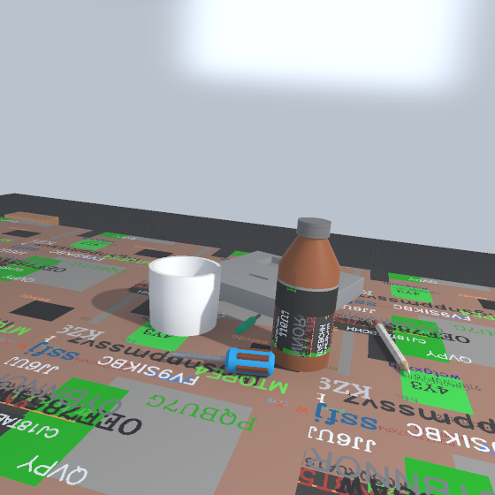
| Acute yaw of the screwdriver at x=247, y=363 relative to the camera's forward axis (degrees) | 87 |
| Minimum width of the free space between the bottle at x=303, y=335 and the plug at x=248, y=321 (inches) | 1.6 |
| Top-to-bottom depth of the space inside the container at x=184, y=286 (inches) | 2.3 |
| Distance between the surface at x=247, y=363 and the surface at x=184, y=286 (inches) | 4.1 |
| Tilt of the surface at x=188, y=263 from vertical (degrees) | 1 |
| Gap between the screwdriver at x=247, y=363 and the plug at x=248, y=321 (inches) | 2.4 |
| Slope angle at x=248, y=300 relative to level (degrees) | 90 |
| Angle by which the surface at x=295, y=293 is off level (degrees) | 90 |
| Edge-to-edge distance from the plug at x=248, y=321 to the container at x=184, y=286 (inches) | 1.0 |
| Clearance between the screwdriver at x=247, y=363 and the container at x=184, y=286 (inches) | 2.2 |
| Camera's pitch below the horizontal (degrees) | 15 |
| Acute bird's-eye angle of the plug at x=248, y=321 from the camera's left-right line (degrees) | 62 |
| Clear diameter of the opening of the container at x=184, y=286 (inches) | 2.7 |
